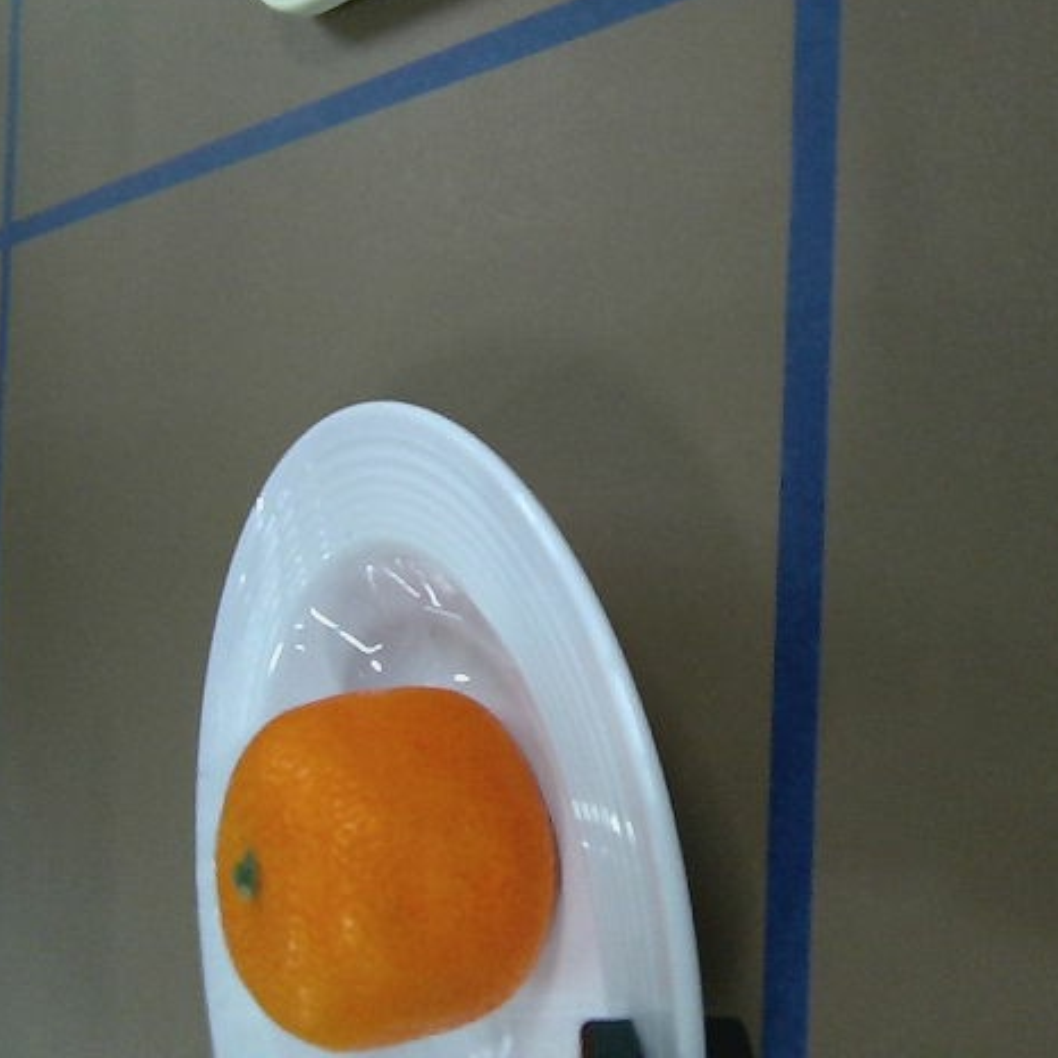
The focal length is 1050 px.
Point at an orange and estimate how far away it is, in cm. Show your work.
Pixel: (384, 841)
Endpoints: (219, 893), (553, 838)
Size in the image = sqrt((553 - 219)^2 + (893 - 838)^2) = 338 px
Real size: about 6.6 cm
Depth = focal length * real size / size in the image = 1050 * 6.6 / 338 = 20.5 cm
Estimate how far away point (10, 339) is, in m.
0.460
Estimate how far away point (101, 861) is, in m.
0.390
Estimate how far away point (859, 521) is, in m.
0.198
